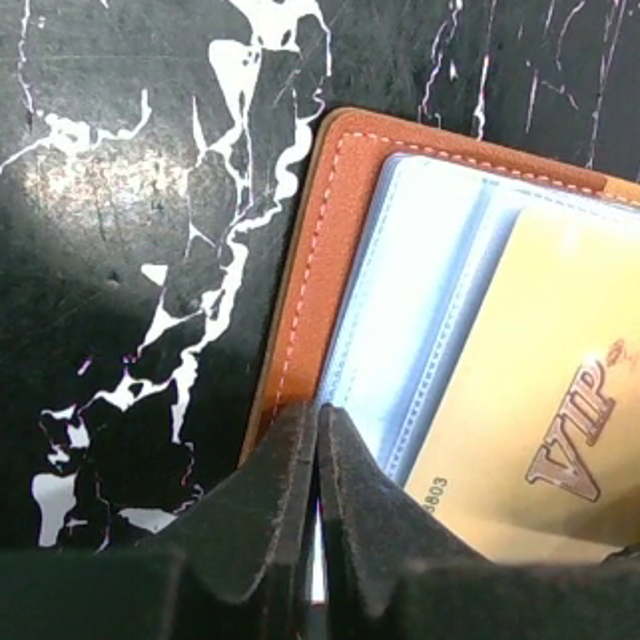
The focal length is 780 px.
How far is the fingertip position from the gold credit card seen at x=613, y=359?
5.6 cm
